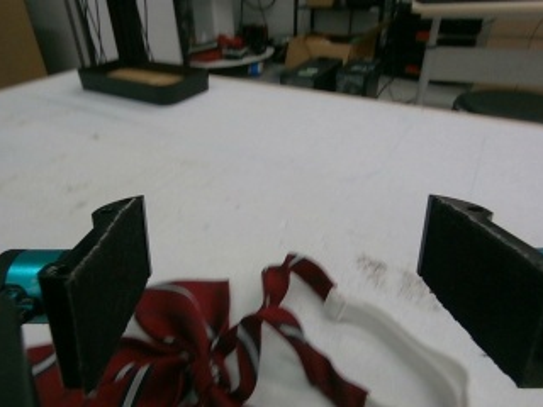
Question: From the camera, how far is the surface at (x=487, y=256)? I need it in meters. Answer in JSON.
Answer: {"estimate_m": 0.081}

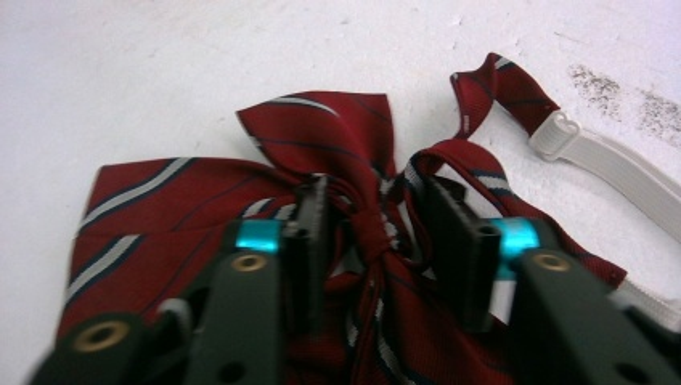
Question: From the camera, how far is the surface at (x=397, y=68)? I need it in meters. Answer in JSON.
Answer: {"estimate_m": 0.155}

